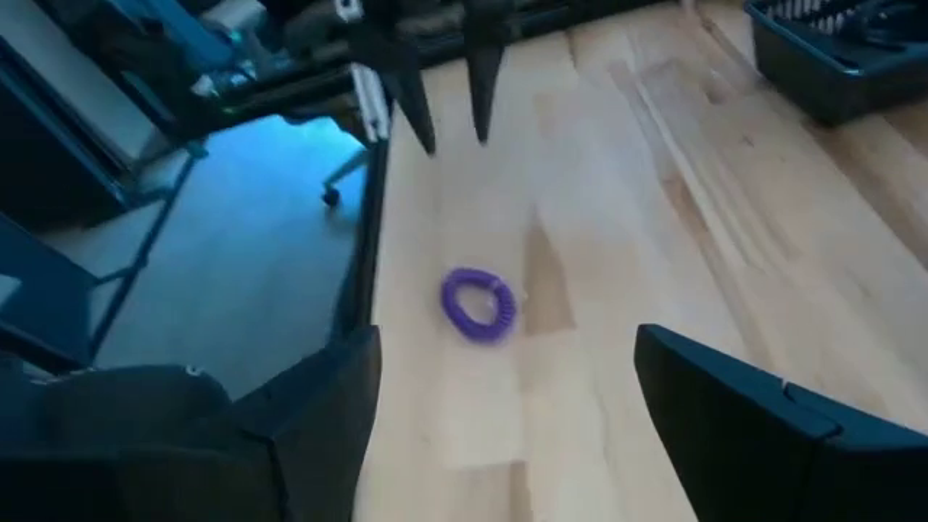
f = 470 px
Please say whether the black basket at [843, 77] appears left or right of the purple coil in the photo. -> Right.
Compared to the black basket at [843, 77], is the purple coil down or up on screen? -> Down.
Does a 13 inches forward stroke of the gripper carry the fingertips past the purple coil? -> Yes.
